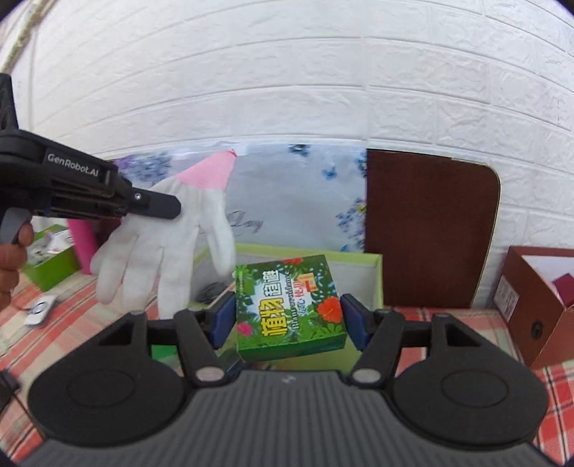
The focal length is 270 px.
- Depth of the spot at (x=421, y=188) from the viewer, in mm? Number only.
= 330
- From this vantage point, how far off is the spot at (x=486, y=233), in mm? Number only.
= 321
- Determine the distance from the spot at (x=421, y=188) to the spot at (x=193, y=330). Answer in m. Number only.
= 0.342
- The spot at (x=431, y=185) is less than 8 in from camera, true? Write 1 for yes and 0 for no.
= 0
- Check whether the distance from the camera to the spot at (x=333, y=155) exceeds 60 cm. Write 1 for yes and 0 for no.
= 0
